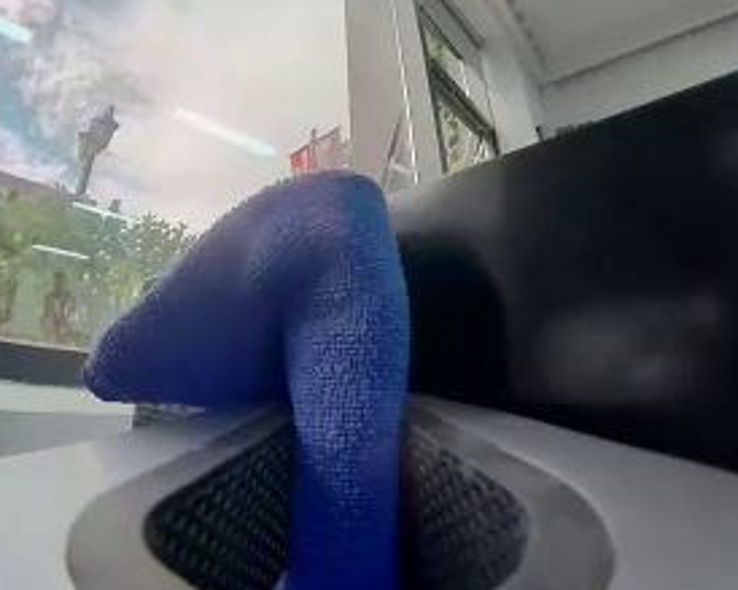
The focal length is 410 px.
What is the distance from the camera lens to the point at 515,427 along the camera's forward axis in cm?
9.2

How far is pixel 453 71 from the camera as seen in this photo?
2.111 m

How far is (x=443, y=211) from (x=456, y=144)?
2.235 metres

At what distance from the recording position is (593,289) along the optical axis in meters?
0.087

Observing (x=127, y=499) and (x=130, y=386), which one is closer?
(x=127, y=499)

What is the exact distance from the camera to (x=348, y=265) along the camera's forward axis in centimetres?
8.9

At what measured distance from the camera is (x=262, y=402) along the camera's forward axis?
101 millimetres

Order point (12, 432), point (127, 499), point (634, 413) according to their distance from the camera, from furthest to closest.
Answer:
point (12, 432), point (634, 413), point (127, 499)

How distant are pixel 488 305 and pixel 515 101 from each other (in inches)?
107.84

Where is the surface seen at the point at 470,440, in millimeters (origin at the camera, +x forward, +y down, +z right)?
(88, 31, 21)

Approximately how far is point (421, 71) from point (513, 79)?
3.573ft

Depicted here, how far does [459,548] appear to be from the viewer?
8.5cm

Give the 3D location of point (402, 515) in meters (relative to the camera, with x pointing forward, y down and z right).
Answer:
(0.101, 0.056, 0.009)

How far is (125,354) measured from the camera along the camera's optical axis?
0.090 m

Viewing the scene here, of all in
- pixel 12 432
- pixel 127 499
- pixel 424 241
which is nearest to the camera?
pixel 127 499

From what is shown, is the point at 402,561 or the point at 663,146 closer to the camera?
the point at 663,146

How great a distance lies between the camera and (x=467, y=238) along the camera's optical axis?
4.23 inches

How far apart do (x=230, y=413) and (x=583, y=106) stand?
3656mm

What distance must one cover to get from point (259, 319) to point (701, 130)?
110mm

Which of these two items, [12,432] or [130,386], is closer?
[130,386]

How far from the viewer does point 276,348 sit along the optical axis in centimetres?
9.6

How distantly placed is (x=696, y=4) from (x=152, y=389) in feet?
13.739

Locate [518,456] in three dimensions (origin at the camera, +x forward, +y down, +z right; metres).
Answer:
(0.080, 0.033, 0.030)
